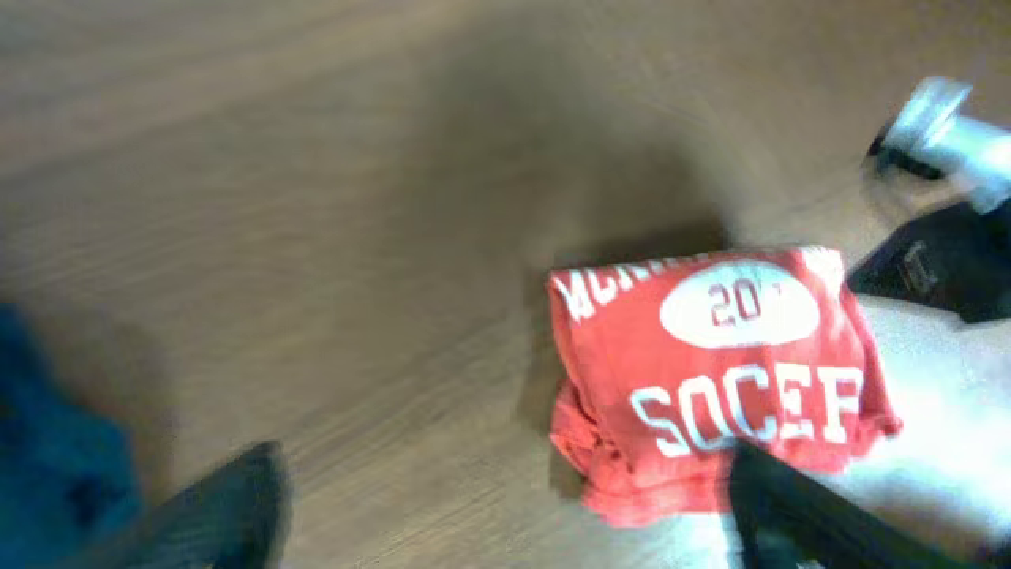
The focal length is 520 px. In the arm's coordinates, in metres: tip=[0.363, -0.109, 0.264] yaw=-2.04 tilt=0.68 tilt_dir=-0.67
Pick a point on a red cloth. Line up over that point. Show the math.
Red cloth: pixel (717, 350)
Going straight down, the gripper lands at: (440, 412)
Error right in the picture ≈ 0.191 m
Error up in the picture ≈ 0.046 m
Picture right, in the arm's axes = (cos(yaw), sin(yaw)) = (cos(-2.04), sin(-2.04)) = (-0.452, -0.892)
Picture up, in the arm's axes = (-sin(yaw), cos(yaw)) = (0.892, -0.452)
Move = error right × picture right + error up × picture up = 0.191 × (-0.452, -0.892) + 0.046 × (0.892, -0.452) = (-0.045, -0.191) m
New position = tip + move = (0.363, -0.109) + (-0.045, -0.191) = (0.318, -0.300) m
Distance to move = √((-0.045)² + (-0.191)²) = 0.196 m
Lined up before moving (within 0.02 m)? 0.196 ≥ 0.02, so no
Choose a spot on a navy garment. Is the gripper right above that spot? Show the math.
Navy garment: pixel (68, 476)
Going straight down, the gripper lands at: (440, 412)
Error right in the picture ≈ -0.208 m
Error up in the picture ≈ -0.036 m
Picture right, in the arm's axes = (cos(yaw), sin(yaw)) = (cos(-2.04), sin(-2.04)) = (-0.452, -0.892)
Picture up, in the arm's axes = (-sin(yaw), cos(yaw)) = (0.892, -0.452)
Move = error right × picture right + error up × picture up = -0.208 × (-0.452, -0.892) + (-0.036) × (0.892, -0.452) = (0.062, 0.202) m
New position = tip + move = (0.363, -0.109) + (0.062, 0.202) = (0.425, 0.093) m
Distance to move = √(0.062² + 0.202²) = 0.211 m
Lined up (within 0.02 m)? 0.211 ≥ 0.02, so no
